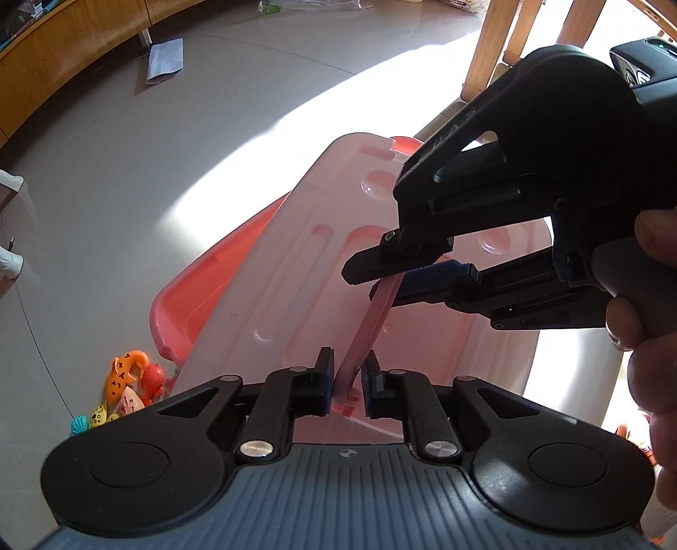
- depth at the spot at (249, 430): 0.066 meters
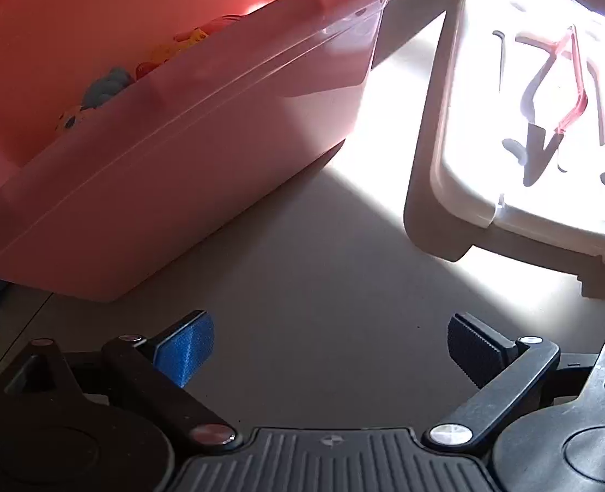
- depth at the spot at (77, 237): 0.169 meters
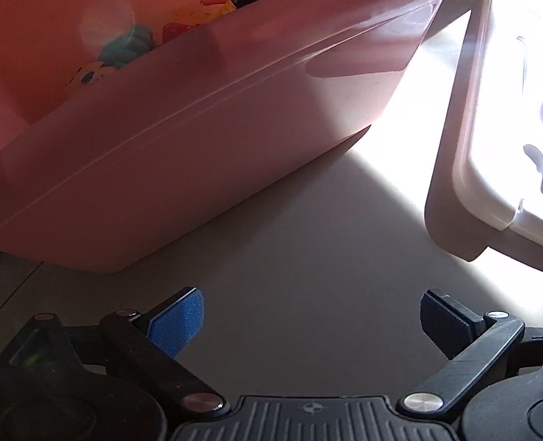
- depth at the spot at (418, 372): 0.202 meters
